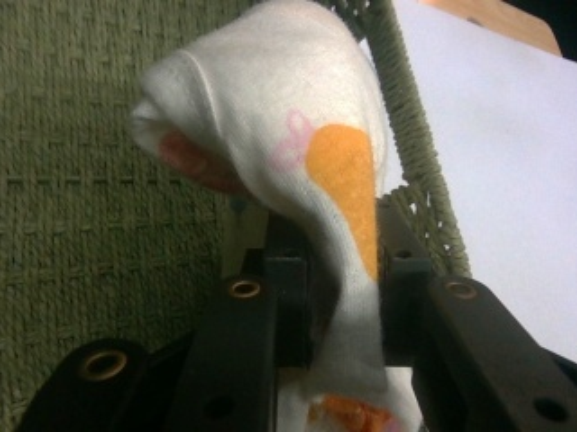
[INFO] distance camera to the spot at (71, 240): 19 cm
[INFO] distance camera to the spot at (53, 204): 19 cm
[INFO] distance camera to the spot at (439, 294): 7 cm
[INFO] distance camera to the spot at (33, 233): 18 cm
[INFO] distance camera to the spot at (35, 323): 18 cm
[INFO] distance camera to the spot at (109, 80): 22 cm
